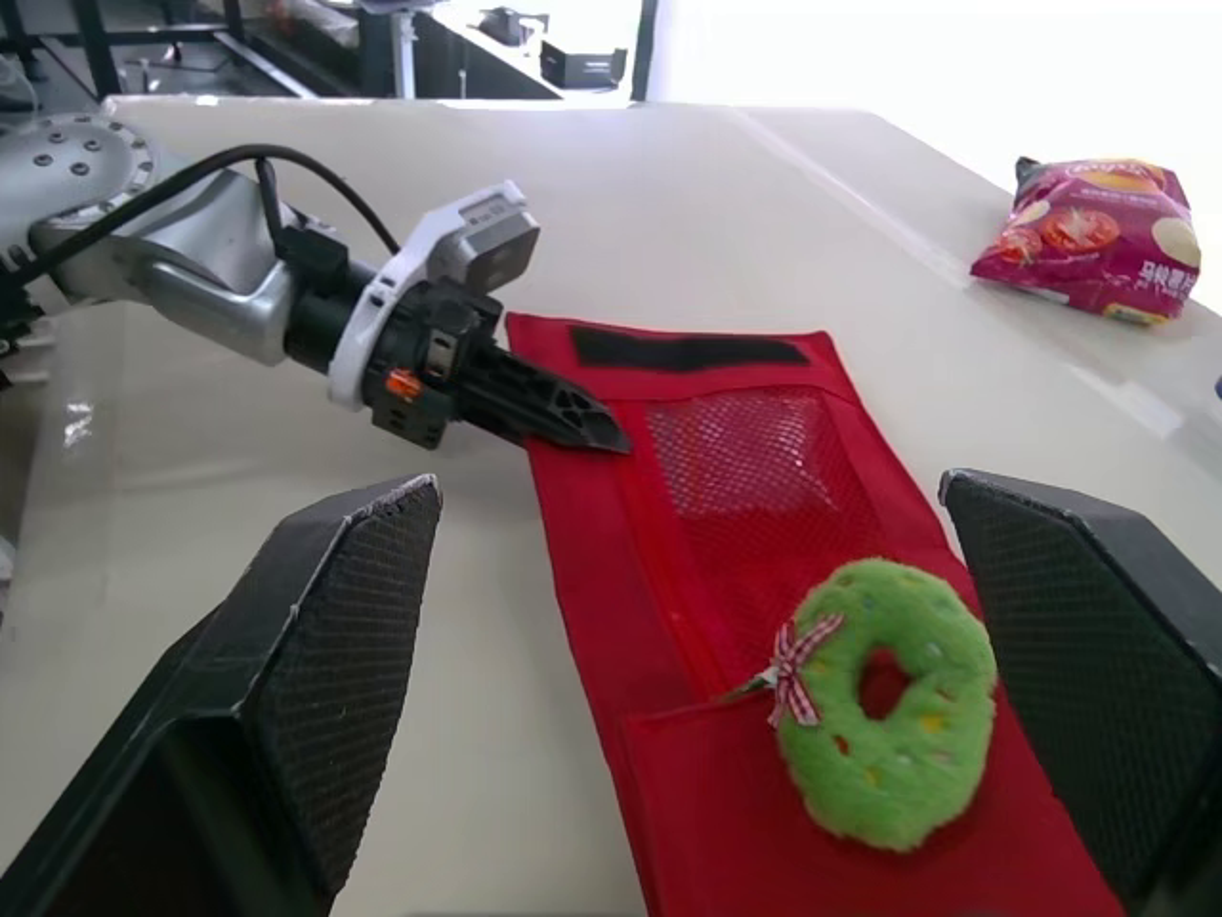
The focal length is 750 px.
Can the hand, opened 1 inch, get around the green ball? No.
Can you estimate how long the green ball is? 3.0 inches.
